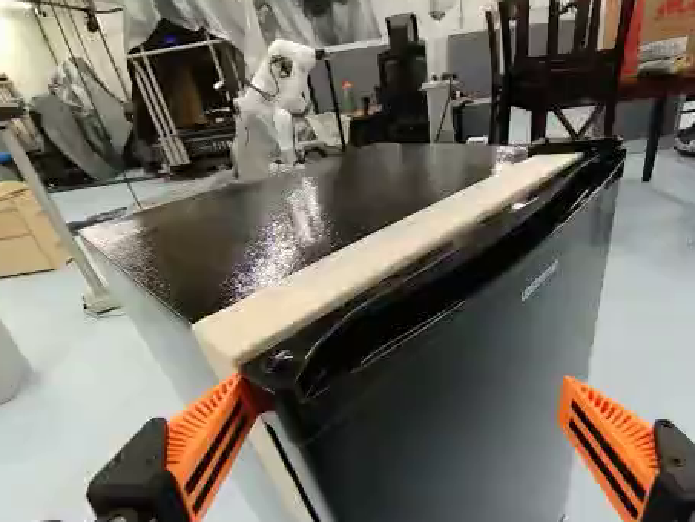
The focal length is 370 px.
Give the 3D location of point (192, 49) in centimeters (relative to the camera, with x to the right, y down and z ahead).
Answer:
(-175.2, -244.2, 498.6)

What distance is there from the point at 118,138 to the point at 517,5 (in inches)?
305.49

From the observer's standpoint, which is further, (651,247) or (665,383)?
(651,247)

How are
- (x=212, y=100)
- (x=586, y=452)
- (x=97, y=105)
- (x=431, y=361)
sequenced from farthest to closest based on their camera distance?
(x=97, y=105) > (x=212, y=100) > (x=431, y=361) > (x=586, y=452)

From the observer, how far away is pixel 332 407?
6.94 inches

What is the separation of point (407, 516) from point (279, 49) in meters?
2.523

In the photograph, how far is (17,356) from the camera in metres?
1.803

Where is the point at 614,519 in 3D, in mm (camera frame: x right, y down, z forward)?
(603, 590, 677)

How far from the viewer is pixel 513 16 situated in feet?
6.828

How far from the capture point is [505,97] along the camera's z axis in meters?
2.270

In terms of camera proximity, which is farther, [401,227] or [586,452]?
[401,227]

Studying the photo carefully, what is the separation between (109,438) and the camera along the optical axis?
1.367 meters

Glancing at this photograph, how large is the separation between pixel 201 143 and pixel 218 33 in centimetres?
164.1

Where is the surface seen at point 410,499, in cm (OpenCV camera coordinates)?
(4.4, 17.0, 24.1)

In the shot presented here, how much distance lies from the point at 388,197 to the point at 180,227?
0.205 metres

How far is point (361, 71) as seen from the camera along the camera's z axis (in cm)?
335.7

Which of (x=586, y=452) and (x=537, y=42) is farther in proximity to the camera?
(x=537, y=42)

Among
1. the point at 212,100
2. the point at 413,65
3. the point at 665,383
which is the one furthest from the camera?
the point at 212,100

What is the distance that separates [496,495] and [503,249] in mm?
281

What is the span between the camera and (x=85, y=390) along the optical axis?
167.2cm

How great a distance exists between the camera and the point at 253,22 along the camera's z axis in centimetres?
338.8

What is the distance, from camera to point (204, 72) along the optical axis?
5.332 meters

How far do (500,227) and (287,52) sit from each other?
2.380 metres
